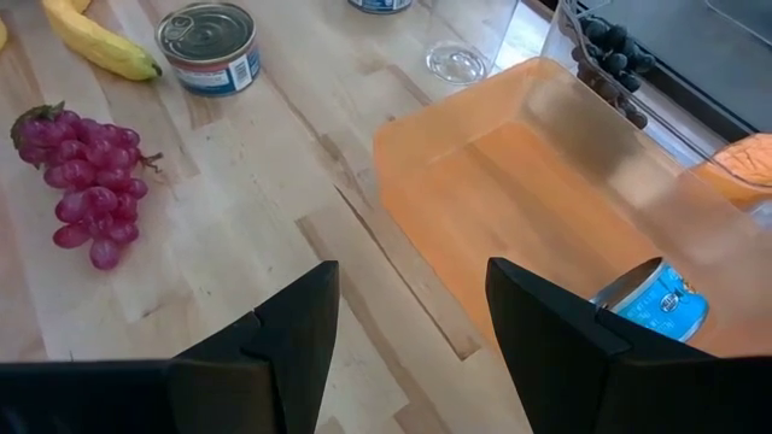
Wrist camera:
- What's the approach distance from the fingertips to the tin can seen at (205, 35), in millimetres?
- ~286 mm
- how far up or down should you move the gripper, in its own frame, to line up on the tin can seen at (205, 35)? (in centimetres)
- 8.2 cm up
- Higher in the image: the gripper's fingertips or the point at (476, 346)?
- the gripper's fingertips
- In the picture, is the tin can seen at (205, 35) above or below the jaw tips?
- above
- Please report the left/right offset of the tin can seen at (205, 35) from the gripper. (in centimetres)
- 17.0 cm to the left
